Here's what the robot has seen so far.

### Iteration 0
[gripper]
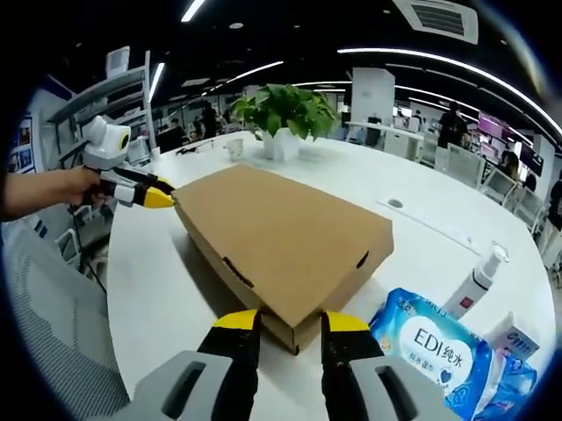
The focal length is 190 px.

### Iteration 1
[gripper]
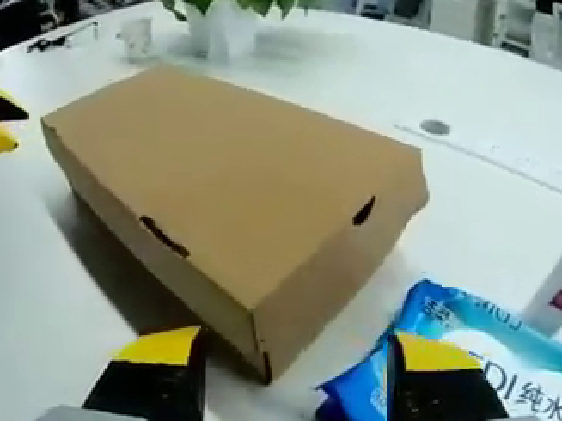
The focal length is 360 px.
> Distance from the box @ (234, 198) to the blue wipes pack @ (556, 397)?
208 millimeters
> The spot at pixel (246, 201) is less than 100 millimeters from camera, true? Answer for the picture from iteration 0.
no
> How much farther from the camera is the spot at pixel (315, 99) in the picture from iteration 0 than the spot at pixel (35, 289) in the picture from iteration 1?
286 millimeters
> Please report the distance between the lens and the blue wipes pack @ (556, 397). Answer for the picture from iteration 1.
136 millimeters
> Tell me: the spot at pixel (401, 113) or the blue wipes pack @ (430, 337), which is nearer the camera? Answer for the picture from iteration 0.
the blue wipes pack @ (430, 337)
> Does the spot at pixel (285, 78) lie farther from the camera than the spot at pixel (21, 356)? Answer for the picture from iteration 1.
yes
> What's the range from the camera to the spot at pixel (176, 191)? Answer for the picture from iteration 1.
187 millimeters
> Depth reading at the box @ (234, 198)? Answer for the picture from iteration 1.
180 millimeters
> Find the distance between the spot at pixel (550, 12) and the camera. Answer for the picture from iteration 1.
1704 millimeters
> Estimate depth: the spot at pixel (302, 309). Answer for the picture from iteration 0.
101 millimeters
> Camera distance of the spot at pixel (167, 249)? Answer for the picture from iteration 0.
281 millimeters
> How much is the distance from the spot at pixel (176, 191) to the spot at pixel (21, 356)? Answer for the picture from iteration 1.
176 millimeters
